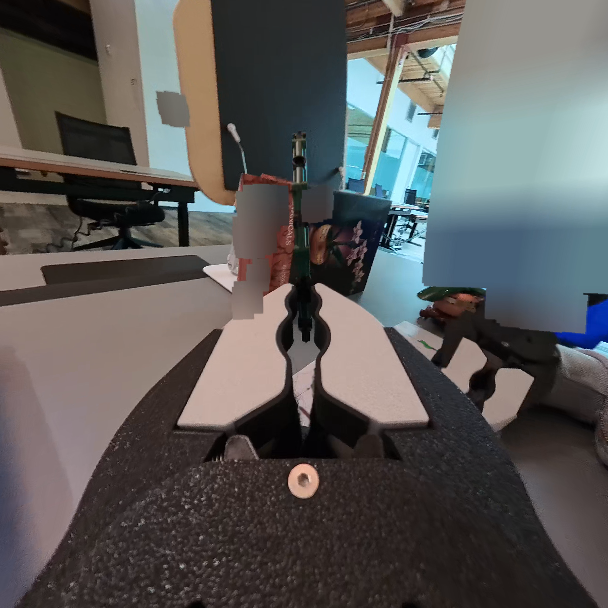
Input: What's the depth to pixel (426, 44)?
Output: 3.617 m
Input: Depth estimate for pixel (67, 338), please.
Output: 0.275 m
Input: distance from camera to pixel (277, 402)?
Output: 0.069 m
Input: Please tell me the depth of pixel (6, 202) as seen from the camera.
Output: 3.154 m
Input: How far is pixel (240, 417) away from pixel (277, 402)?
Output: 0.010 m
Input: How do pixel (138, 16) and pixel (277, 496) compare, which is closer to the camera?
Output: pixel (277, 496)
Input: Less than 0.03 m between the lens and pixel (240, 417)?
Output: no
